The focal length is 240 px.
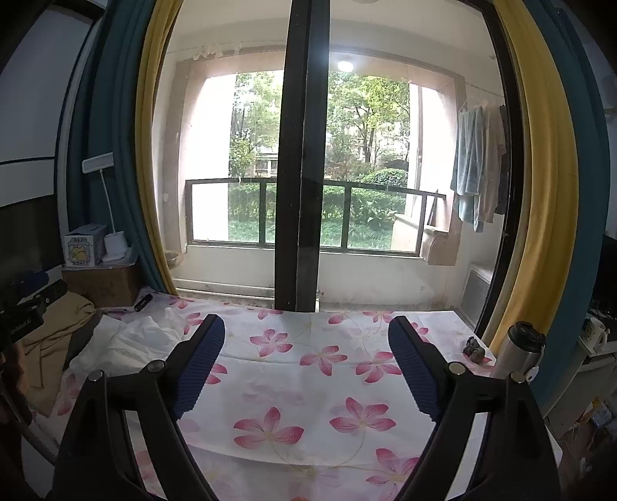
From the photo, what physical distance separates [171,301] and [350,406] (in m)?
0.592

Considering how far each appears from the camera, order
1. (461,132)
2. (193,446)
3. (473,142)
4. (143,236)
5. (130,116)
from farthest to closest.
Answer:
(461,132), (473,142), (143,236), (130,116), (193,446)

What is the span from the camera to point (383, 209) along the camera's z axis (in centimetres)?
201.4

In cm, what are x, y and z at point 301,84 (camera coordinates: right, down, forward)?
(-2.0, -47.6, 53.3)

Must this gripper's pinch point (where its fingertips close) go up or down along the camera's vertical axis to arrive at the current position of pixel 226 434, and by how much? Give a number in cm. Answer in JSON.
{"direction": "down", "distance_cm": 23.8}

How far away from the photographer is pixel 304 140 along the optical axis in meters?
0.592

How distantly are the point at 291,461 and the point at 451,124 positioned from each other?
2193mm

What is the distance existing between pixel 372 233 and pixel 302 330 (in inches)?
64.64

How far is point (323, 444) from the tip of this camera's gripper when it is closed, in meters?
0.287

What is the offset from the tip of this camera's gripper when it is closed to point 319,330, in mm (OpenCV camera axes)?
(26, 150, 459)

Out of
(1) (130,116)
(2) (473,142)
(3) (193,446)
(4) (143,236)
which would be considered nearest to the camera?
(3) (193,446)

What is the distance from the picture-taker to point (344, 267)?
6.787 ft

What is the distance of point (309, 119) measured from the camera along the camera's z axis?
22.58 inches

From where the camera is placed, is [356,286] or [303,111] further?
[356,286]

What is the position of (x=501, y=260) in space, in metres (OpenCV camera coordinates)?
(0.707, 0.014, 0.662)

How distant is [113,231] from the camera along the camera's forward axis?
0.622 meters

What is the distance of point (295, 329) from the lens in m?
0.588

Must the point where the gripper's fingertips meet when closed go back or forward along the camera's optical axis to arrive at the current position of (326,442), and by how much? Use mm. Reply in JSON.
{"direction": "forward", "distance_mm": 151}

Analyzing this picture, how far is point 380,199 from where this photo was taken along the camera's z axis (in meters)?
1.982

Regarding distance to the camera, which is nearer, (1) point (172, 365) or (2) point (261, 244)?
(1) point (172, 365)

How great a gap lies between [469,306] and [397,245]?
95.7 cm

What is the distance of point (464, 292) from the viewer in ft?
6.602

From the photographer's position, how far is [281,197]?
0.634m

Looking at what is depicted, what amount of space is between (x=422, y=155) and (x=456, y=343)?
1665 mm

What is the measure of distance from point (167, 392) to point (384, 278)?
2164mm

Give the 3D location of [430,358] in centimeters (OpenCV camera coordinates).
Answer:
(4.8, 4.0, 7.9)

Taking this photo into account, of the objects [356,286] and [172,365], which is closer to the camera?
[172,365]
